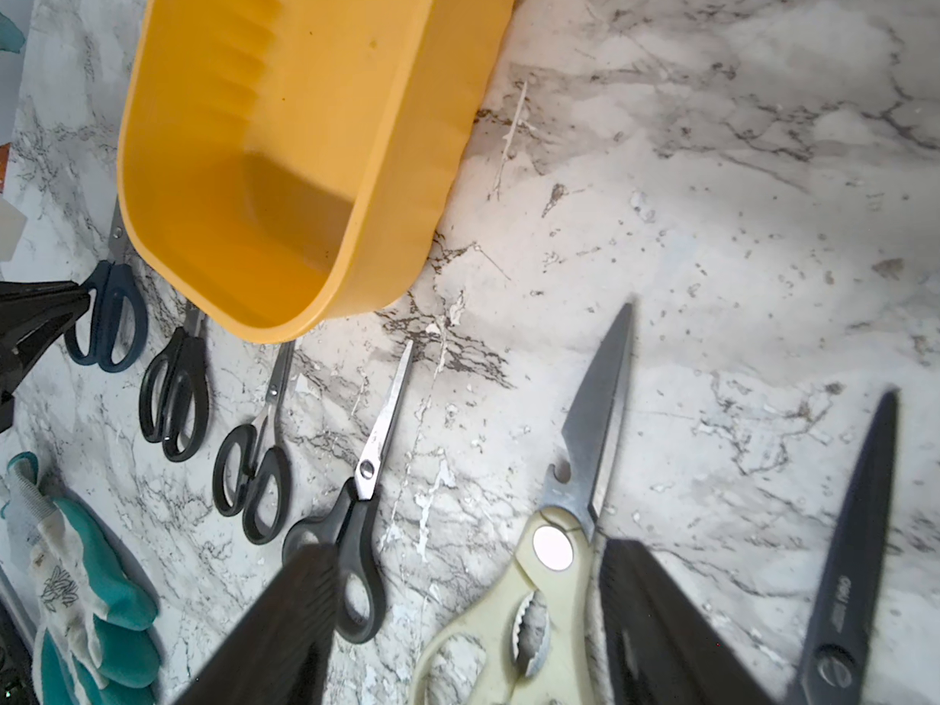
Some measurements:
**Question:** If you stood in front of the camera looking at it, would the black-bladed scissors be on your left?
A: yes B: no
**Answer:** A

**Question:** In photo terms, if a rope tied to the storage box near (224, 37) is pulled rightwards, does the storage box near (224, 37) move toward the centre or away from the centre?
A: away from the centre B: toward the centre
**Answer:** B

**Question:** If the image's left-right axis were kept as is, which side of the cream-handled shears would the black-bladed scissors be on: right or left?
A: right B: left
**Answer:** A

